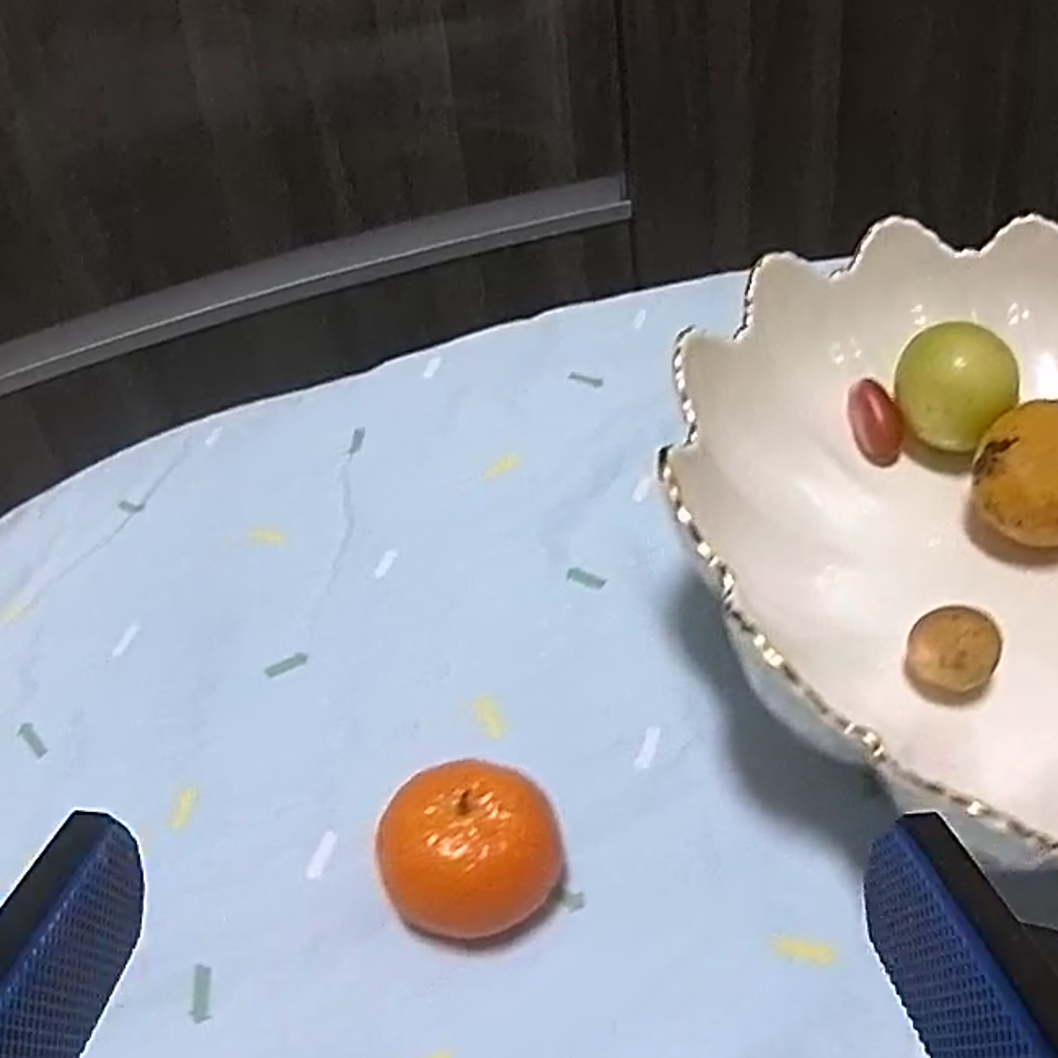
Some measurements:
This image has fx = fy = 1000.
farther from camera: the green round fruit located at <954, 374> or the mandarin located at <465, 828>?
The green round fruit.
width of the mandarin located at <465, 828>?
1.8 inches.
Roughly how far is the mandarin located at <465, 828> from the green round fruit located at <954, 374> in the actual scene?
9.1 inches.
